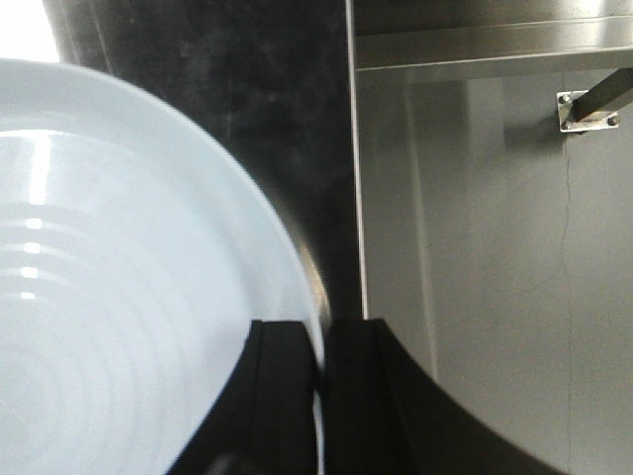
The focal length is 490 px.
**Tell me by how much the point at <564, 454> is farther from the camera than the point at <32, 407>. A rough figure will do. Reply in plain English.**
The gap is 848 millimeters.

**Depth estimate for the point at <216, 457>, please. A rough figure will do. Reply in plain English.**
72 millimeters, roughly.

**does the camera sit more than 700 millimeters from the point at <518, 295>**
yes

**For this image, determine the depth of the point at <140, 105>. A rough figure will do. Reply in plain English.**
134 millimeters.

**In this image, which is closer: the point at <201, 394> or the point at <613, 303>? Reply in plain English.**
The point at <201, 394> is the nearer one.

